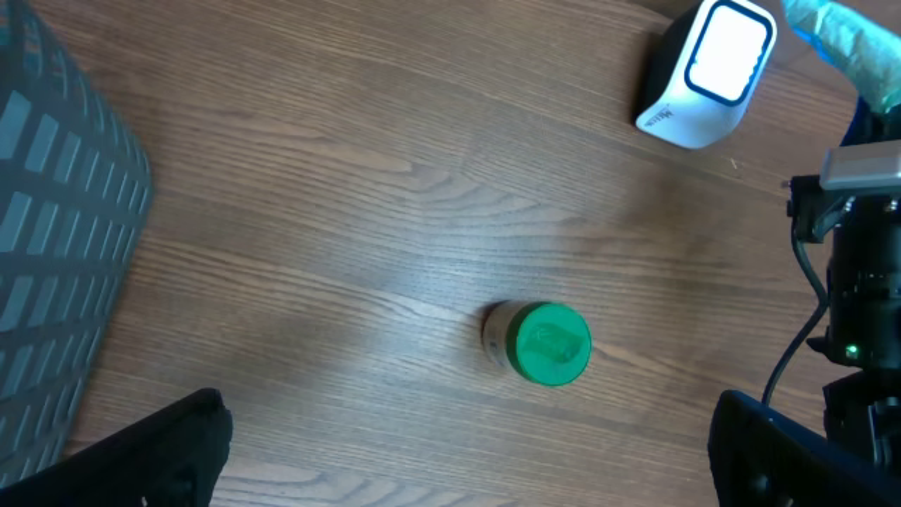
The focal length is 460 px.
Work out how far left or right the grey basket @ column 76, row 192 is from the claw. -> left: 19.6 cm
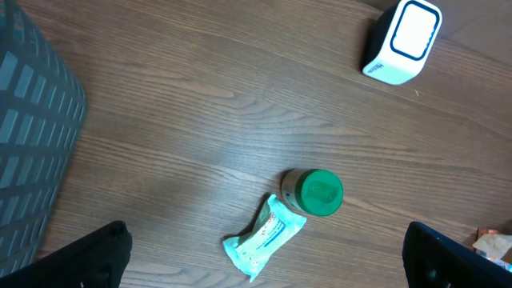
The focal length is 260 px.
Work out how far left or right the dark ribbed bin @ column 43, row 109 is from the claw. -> left: 20.9 cm
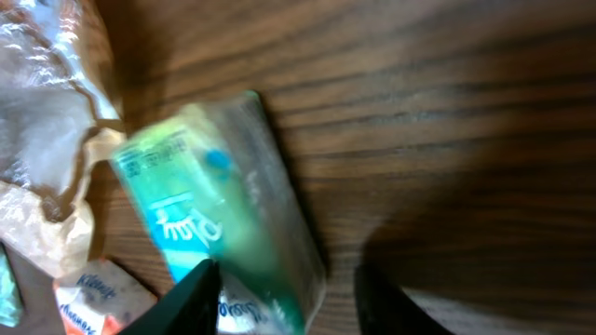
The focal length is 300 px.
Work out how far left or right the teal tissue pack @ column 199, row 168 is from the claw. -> left: 2.5 cm
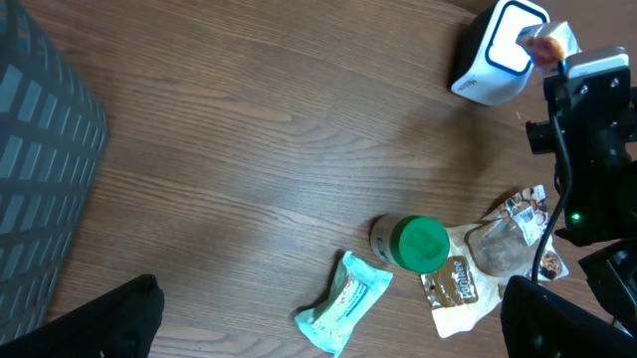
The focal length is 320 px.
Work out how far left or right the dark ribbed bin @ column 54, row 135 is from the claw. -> left: 20.9 cm
